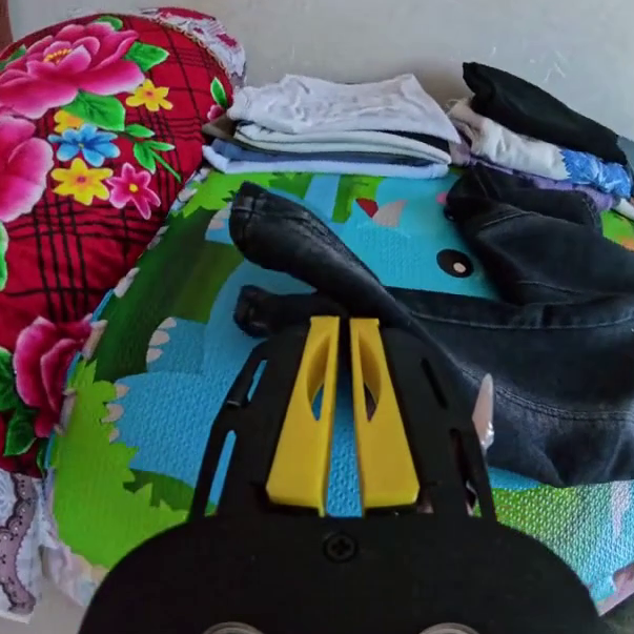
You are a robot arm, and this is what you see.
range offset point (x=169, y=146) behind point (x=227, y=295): 54 millimetres.
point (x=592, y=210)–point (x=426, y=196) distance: 280 millimetres.
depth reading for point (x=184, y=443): 227 millimetres.
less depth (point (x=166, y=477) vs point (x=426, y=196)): Point (x=166, y=477).
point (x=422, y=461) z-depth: 65 millimetres.
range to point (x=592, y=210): 320 millimetres.
